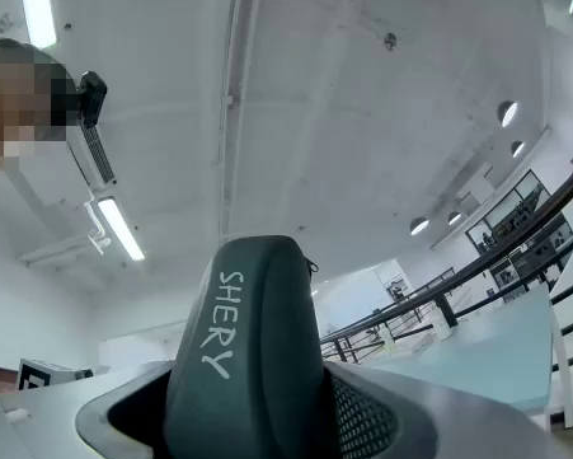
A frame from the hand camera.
1. Please determine whether point (238,224) is closer to the camera than point (231,137).
[A] No
[B] Yes
A
2. How far into the scene is point (127,319), counting from the camera?
[A] 4 feet
[B] 16 feet
[C] 8 feet
[D] 32 feet
C
3. Out of point (200,167) and point (184,234), which is closer in?
[A] point (184,234)
[B] point (200,167)
B
4. camera to point (112,331) distance pls
[A] 8 feet
[B] 1 foot
[C] 4 feet
[D] 2 feet
A
5. Guess how far point (348,122) is from the lens.
[A] 5 feet
[B] 45 feet
[C] 22 feet
[D] 10 feet
D
6. What distance separates point (200,167) from point (112,331)?
[A] 16 feet
[B] 11 feet
B
7. How far would I have to move to get from point (127,319) to point (231,137) in a straight line?
[A] 57 feet
[B] 26 feet
[C] 5 feet
[D] 12 feet
D
